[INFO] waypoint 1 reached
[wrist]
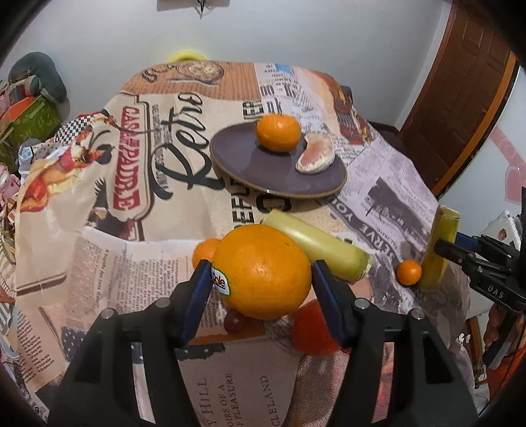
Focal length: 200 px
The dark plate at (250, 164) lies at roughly 10.1 in from the camera.
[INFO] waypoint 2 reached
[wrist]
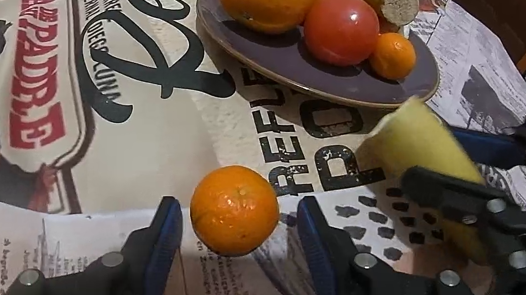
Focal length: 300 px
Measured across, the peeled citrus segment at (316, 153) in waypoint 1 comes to 1.8 in.
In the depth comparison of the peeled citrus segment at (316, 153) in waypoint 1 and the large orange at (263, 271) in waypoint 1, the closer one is the large orange.
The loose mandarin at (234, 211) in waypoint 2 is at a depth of 4.2 in.
